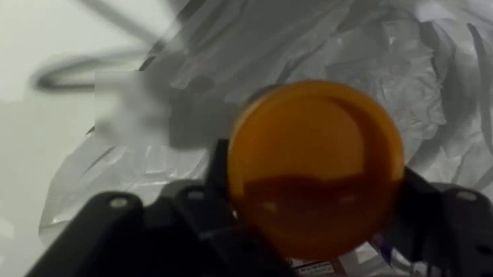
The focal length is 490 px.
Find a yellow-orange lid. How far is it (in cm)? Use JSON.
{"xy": [316, 172], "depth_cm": 13.8}
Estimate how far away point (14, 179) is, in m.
0.324
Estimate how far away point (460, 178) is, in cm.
35.2
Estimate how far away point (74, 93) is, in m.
0.306
